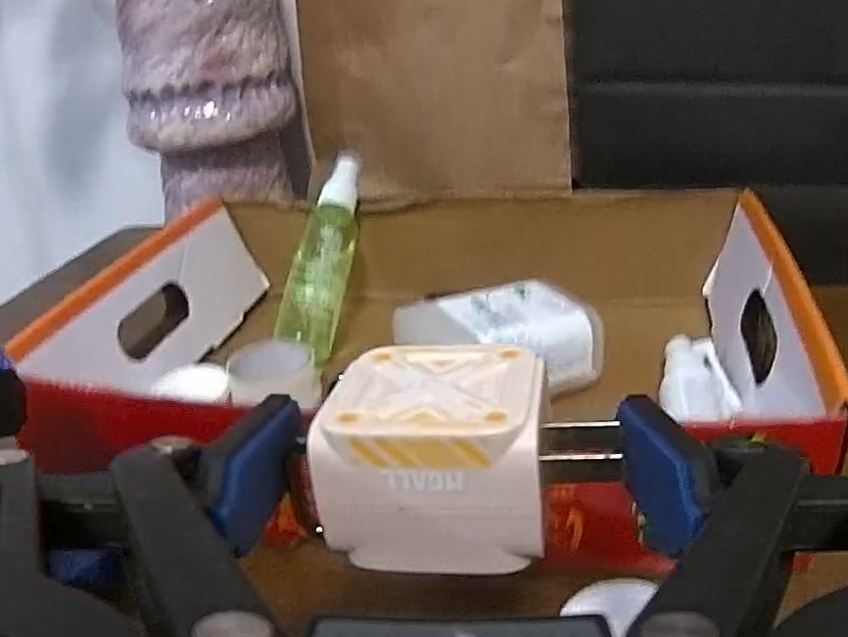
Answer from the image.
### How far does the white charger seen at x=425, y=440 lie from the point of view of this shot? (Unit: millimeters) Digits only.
119

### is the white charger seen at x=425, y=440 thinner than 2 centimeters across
no

